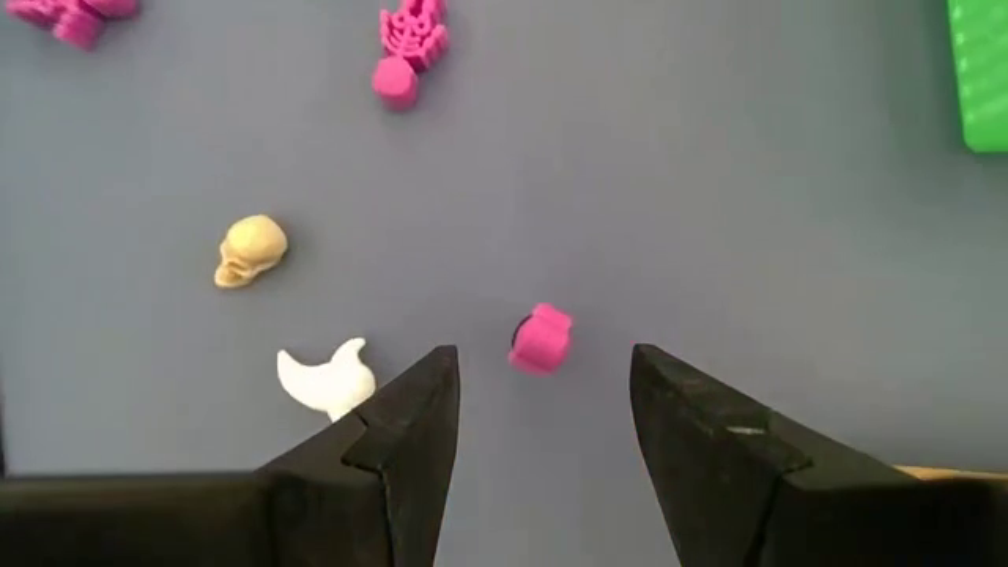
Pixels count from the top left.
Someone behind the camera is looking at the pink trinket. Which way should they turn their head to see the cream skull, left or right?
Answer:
left
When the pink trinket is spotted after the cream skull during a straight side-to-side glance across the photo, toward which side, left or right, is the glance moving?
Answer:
right
